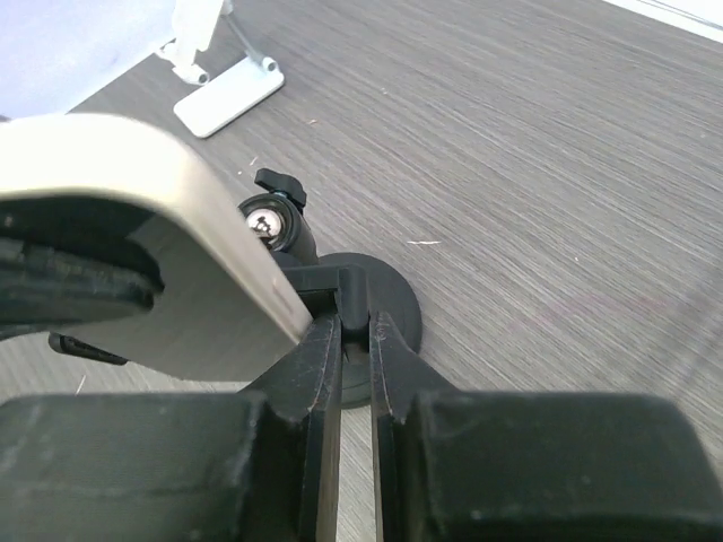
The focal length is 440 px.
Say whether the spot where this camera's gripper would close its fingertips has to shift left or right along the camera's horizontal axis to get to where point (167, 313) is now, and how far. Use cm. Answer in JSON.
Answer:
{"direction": "left", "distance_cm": 4.4}

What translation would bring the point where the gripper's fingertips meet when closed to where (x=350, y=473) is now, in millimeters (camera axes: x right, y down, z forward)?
(-5, 111, 130)

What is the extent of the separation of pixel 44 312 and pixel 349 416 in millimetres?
240

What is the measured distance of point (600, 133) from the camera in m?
0.368

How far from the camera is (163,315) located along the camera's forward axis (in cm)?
10.7

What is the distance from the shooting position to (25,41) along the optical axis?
1.625 ft

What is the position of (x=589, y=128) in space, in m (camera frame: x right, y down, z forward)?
(0.192, -0.121, 0.372)

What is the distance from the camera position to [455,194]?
0.364 m

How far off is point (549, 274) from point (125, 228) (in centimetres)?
30.4

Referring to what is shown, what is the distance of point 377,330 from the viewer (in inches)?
4.77

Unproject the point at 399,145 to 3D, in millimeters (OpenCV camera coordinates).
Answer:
(32, -113, 398)

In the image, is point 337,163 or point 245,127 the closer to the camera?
point 337,163

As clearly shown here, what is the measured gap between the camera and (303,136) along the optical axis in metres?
0.422

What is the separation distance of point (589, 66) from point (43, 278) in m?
0.462

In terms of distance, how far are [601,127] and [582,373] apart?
215mm

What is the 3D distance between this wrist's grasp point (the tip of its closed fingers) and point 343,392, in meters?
0.160

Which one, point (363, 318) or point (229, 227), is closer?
point (229, 227)

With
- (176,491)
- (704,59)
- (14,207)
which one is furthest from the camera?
(704,59)

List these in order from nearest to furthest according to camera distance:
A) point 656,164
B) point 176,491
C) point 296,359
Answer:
point 176,491, point 296,359, point 656,164

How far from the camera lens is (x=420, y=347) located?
30.9 centimetres

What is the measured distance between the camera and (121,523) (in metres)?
0.029

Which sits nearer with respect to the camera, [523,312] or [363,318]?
[363,318]

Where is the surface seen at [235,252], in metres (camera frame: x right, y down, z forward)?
(-0.024, -0.003, 0.082)

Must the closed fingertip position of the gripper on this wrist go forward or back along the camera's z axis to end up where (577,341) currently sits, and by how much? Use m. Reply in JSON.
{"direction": "forward", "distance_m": 0.145}

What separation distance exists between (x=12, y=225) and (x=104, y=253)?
1.4 centimetres

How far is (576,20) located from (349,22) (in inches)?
9.30

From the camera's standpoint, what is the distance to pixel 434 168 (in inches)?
14.93
